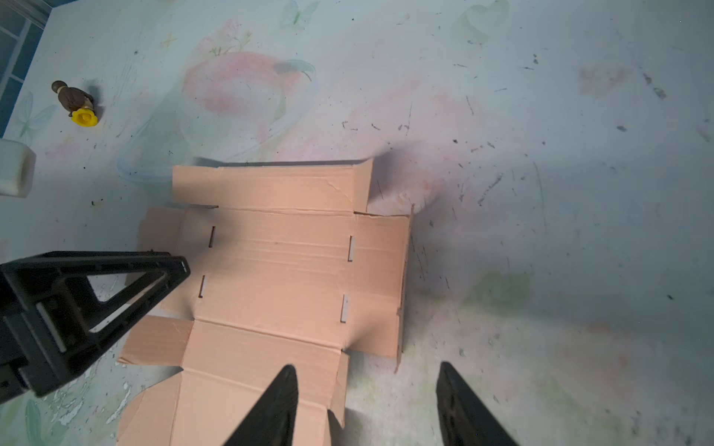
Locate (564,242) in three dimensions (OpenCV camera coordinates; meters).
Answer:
(0.136, 0.005, 0.170)

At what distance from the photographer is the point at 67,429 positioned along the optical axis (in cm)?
25.5

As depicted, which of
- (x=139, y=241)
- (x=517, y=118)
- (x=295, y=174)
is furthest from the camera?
(x=139, y=241)

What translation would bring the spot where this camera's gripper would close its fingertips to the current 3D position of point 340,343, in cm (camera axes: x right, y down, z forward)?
(-1.7, 3.0, 10.2)

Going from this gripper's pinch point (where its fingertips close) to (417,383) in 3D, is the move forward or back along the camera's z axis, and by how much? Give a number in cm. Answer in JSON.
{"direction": "forward", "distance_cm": 8.3}

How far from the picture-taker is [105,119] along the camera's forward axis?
1.116 feet

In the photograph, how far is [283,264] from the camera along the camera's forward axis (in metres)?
0.22

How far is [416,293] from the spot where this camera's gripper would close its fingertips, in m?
0.10

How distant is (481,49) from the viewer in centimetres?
21.3

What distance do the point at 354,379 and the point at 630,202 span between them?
0.22 meters

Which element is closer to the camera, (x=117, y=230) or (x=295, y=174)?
(x=295, y=174)

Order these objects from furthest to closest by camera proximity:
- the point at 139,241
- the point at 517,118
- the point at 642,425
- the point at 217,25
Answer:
the point at 217,25 > the point at 139,241 > the point at 517,118 > the point at 642,425

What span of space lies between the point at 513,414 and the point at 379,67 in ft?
0.91

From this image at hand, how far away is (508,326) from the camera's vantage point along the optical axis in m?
0.17

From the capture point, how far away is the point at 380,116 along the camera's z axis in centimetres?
22.7

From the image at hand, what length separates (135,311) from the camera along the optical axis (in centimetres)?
16.6

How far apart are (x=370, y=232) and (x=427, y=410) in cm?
12.5

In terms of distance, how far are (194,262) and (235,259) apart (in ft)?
0.16

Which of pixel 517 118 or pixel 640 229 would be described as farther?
pixel 517 118

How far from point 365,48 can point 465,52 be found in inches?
3.70

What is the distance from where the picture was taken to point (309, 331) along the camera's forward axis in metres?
0.20

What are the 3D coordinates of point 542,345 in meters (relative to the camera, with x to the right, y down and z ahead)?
(0.115, 0.068, 0.162)

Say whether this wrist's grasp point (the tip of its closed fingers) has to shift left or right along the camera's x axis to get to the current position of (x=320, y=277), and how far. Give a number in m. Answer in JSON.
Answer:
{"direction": "left", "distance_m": 0.035}

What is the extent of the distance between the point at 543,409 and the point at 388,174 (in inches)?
7.21

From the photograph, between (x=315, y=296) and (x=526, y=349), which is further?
(x=315, y=296)

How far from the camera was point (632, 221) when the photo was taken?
0.531 ft

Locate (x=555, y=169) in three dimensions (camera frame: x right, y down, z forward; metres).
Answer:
(0.137, -0.043, 0.180)
